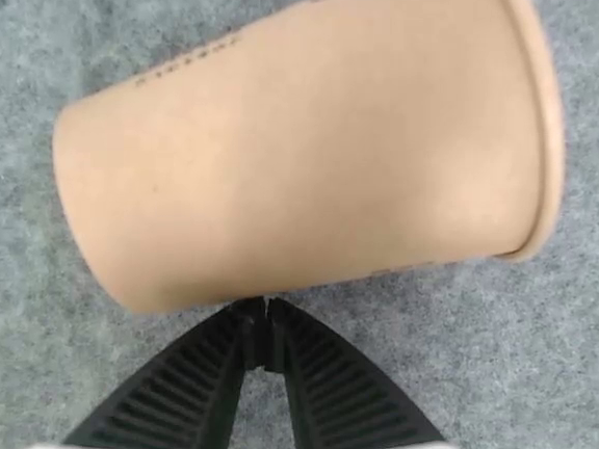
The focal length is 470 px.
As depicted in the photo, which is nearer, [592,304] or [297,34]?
[297,34]

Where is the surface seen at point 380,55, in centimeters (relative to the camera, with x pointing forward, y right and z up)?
(8.1, 1.4, 2.8)

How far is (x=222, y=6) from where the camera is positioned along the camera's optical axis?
0.14 m

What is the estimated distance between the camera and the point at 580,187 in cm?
14.9

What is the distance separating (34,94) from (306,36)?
0.09 m

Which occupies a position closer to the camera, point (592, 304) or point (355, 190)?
point (355, 190)

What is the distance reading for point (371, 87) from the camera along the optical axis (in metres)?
0.08

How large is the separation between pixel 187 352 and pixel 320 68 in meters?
0.06

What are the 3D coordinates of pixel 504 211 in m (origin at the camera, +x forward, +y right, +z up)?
(0.087, 0.037, 0.002)

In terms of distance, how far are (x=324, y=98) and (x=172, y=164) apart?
31 millimetres

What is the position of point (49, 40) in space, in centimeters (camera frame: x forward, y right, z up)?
(13.5, -7.2, 5.3)

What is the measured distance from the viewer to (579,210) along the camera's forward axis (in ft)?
0.49

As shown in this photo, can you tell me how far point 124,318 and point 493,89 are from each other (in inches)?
4.51

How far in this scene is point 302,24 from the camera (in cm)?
8.7

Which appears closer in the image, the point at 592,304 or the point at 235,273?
the point at 235,273

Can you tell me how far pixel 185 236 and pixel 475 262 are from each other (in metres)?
0.09

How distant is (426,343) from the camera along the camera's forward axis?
0.15 metres

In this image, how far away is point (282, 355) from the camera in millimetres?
115

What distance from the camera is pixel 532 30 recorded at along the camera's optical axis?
0.250ft

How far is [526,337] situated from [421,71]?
0.10 meters

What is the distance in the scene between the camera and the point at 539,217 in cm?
8.9
